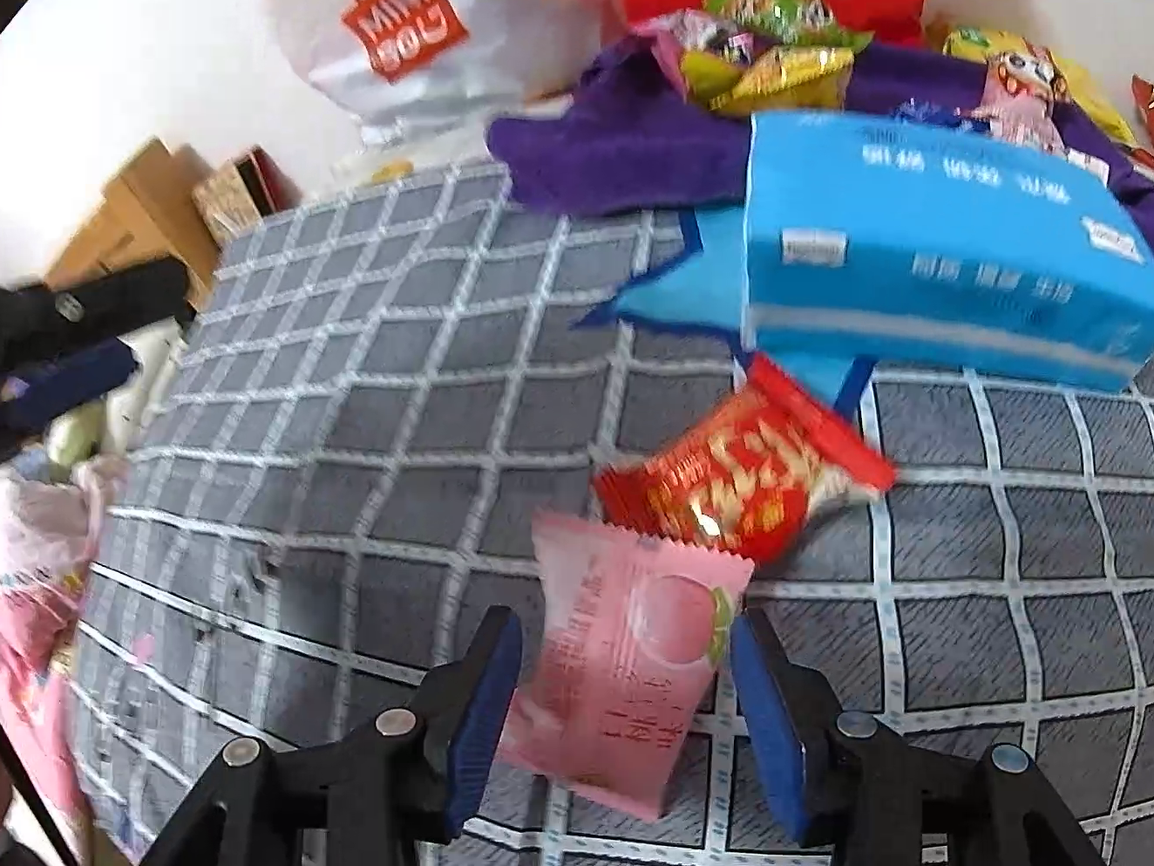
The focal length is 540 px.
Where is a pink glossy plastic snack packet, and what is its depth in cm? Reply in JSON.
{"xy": [629, 668], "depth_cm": 11.2}
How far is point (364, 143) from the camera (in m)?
0.39
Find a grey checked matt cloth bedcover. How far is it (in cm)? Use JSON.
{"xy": [1052, 589], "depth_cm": 12.0}
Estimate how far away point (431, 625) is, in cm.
15.1
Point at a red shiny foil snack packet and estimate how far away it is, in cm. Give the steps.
Location: (738, 476)
Endpoints: (696, 423), (791, 546)
Apparent size = √((791 − 696)² + (546 − 423)²) = 155 px
Actual size ≈ 4.2 cm
Depth = focal length × actual size ÷ apparent size = 540 × 4.2 ÷ 155 = 14.6 cm
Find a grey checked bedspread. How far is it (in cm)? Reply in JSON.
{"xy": [1052, 633], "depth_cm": 11.2}
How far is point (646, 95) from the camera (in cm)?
28.5
